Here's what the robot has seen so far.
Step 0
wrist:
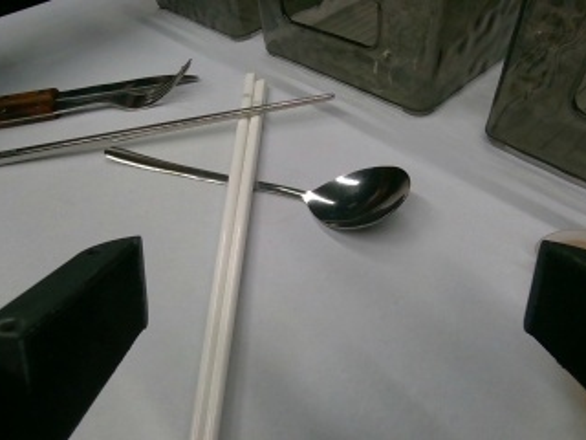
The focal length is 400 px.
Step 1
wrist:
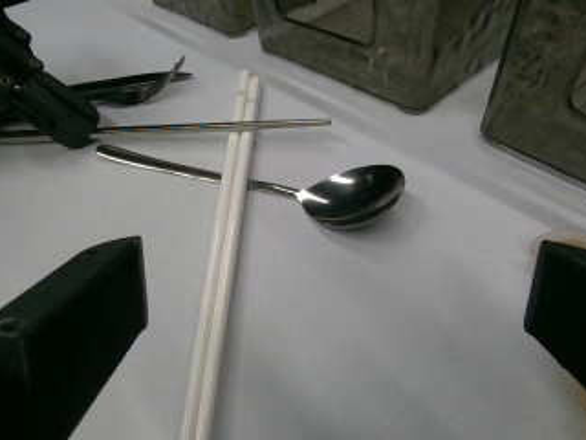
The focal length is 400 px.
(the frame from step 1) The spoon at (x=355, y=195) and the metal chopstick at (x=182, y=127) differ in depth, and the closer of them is the spoon.
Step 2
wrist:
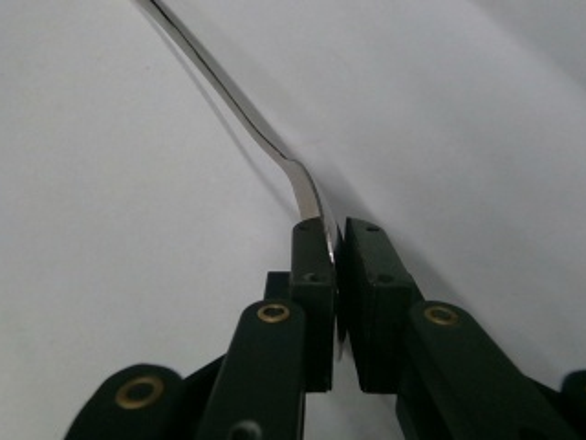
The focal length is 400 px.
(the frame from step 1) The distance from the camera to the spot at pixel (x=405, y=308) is 14.9 cm.
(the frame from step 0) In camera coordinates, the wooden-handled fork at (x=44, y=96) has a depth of 28.7 cm.
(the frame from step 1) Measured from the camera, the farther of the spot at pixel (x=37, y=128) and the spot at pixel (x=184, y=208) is the spot at pixel (x=37, y=128).
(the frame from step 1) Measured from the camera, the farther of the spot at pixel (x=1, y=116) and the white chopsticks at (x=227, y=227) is the spot at pixel (x=1, y=116).
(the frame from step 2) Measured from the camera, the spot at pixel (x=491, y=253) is 10.6 cm away.
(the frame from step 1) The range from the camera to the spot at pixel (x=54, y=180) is 23.1 cm.
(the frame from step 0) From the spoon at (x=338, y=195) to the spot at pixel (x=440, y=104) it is 10.4 cm.
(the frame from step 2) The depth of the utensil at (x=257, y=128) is 13.2 cm.
